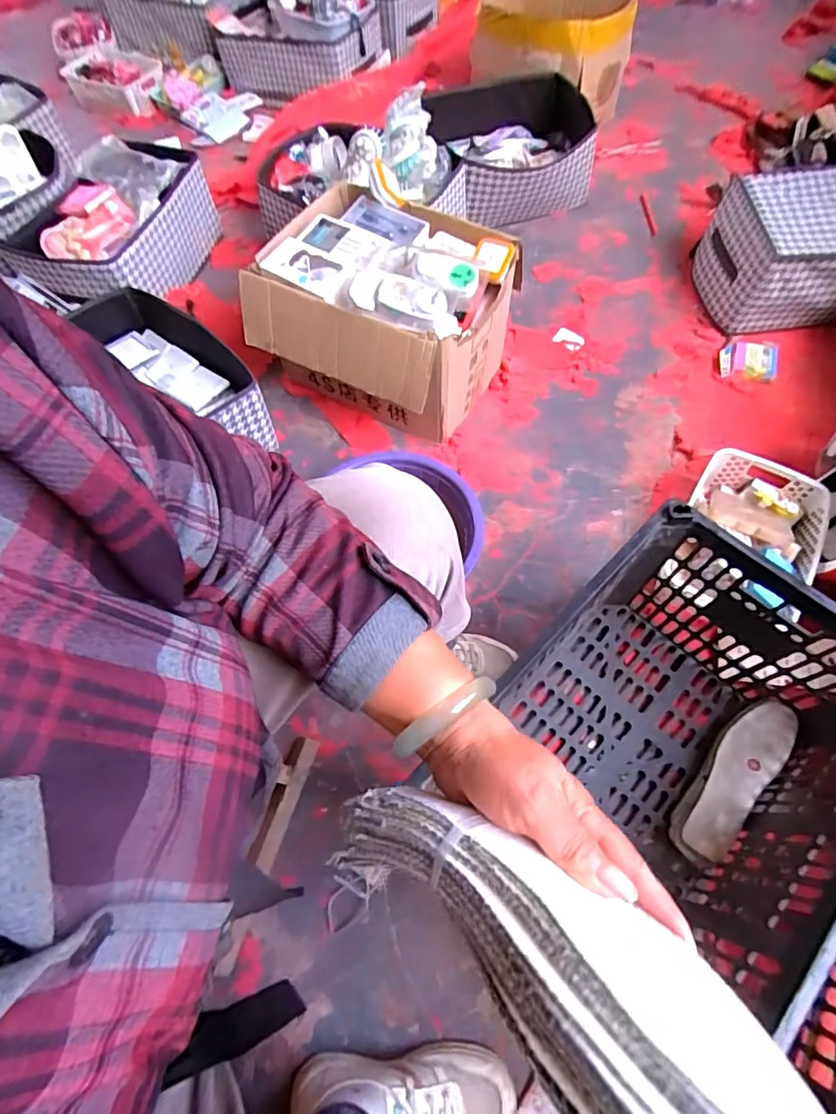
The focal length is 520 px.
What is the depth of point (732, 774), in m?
0.667
